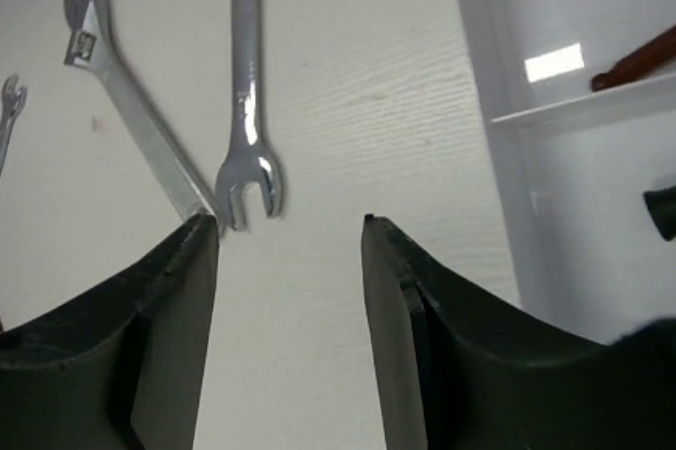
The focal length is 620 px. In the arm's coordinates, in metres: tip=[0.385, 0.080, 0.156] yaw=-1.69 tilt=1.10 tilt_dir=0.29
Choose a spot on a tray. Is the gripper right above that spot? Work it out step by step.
Tray: at (472, 36)
Spot straight below the gripper: (510, 214)
Error right in the picture ≈ -0.002 m
Error up in the picture ≈ 0.073 m
Picture right, in the arm's axes = (cos(yaw), sin(yaw)) = (cos(-1.69), sin(-1.69)) = (-0.119, -0.993)
Picture up, in the arm's axes = (-sin(yaw), cos(yaw)) = (0.993, -0.119)
Move = error right * picture right + error up * picture up = -0.002 * (-0.119, -0.993) + 0.073 * (0.993, -0.119) = (0.073, -0.007) m
Target = tip + move = (0.385, 0.080) + (0.073, -0.007) = (0.458, 0.073) m
Length of the move = sqrt(0.073^2 + (-0.007)^2) = 0.073 m
Lined up (within 0.02 m)? 0.073 >= 0.02, so no
